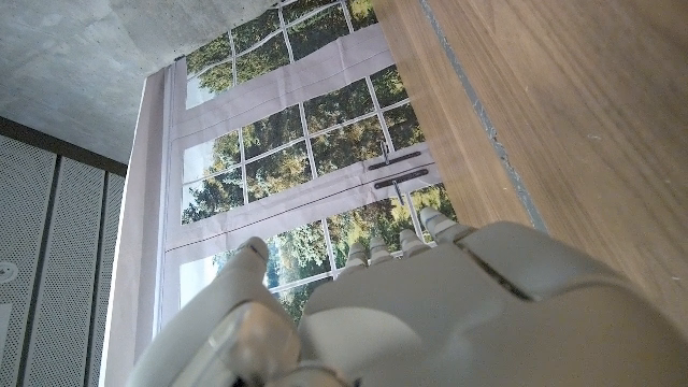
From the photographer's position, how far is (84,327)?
3.516ft

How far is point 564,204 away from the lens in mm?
201

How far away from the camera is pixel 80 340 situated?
1047mm

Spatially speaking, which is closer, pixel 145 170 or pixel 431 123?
pixel 431 123

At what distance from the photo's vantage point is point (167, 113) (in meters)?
0.849

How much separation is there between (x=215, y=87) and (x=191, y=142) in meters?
0.199

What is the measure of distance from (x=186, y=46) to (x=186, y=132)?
38.7 centimetres

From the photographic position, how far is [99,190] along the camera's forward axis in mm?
1281

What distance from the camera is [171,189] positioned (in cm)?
72.9

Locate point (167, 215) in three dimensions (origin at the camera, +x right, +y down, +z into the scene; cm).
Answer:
(-50.3, 4.2, 70.1)

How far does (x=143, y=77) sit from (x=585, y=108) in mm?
1369

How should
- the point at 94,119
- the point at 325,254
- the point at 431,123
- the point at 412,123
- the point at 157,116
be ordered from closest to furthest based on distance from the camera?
the point at 431,123
the point at 325,254
the point at 412,123
the point at 157,116
the point at 94,119

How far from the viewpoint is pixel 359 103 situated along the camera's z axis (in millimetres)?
654

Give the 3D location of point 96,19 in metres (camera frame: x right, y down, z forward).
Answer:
(-0.832, -0.568, 0.821)

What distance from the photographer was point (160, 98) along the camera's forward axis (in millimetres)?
881

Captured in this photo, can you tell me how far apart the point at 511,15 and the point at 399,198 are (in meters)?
0.380

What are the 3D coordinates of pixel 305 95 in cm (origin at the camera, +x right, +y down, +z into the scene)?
(-9.8, -28.6, 70.8)

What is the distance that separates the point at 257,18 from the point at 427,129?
0.745 meters

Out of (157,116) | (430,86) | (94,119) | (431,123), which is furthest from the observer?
(94,119)

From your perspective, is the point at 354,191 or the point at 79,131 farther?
the point at 79,131

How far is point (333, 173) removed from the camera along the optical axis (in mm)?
605

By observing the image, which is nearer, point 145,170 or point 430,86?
point 430,86

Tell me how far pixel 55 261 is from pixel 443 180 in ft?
5.207
